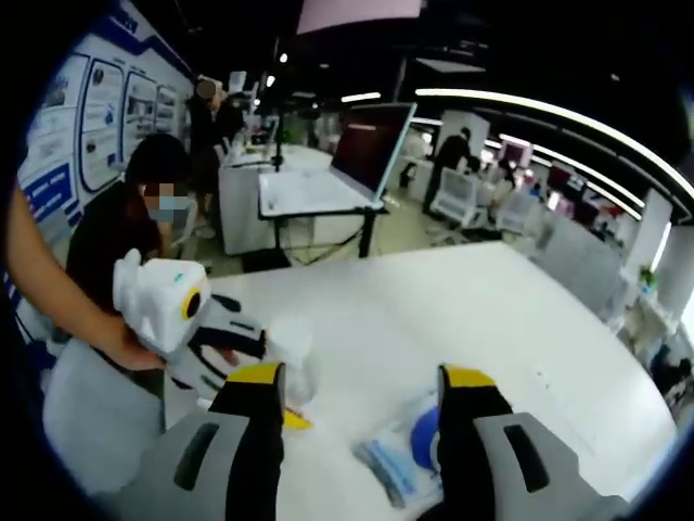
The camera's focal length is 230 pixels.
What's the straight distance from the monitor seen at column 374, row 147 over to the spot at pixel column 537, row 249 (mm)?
1719
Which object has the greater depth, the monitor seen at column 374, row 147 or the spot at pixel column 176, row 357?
monitor seen at column 374, row 147
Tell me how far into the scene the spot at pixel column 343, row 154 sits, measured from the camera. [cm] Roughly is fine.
65
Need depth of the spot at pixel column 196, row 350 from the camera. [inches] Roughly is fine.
6
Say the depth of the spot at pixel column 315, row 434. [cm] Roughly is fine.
22
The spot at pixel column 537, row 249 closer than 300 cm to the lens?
Yes
